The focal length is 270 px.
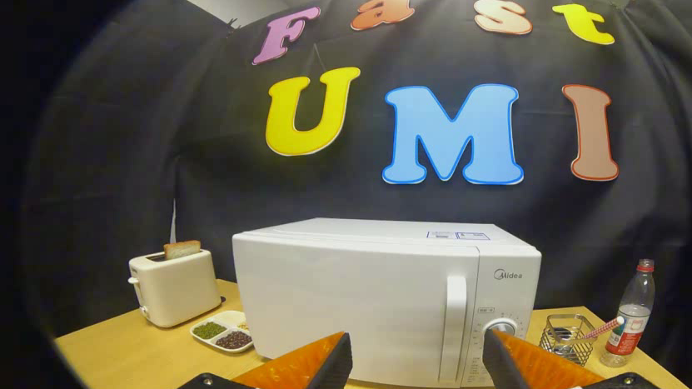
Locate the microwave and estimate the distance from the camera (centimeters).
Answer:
(388, 298), 26.9 centimeters

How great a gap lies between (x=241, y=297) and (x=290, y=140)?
0.534 meters

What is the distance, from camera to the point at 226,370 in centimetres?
32.5

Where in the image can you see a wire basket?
(567, 337)

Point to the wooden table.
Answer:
(121, 351)

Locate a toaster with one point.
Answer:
(174,286)

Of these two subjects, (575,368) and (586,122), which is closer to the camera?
(575,368)

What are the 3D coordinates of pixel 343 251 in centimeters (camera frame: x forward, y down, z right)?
(28.8, 6.9, -0.4)

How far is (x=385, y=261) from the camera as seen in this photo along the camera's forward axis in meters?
0.271

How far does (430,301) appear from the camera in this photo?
0.253m

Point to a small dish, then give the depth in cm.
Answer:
(223, 333), 43.9 cm

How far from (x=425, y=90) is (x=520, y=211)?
0.416 meters

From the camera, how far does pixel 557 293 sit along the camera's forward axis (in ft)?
1.468

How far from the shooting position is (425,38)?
0.649m

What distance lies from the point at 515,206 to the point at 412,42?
0.597 m

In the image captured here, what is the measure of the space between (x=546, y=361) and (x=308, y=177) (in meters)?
0.699

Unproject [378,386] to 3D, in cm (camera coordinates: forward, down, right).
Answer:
(28.3, 29.7, 2.4)

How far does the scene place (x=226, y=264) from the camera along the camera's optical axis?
0.819 meters

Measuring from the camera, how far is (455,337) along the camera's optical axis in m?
0.232

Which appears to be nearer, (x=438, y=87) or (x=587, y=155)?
(x=587, y=155)

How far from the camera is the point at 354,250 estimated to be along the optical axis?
0.933 feet

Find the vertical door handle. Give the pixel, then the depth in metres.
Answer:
(453, 328), 0.231 metres

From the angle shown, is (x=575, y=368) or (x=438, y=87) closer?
(x=575, y=368)
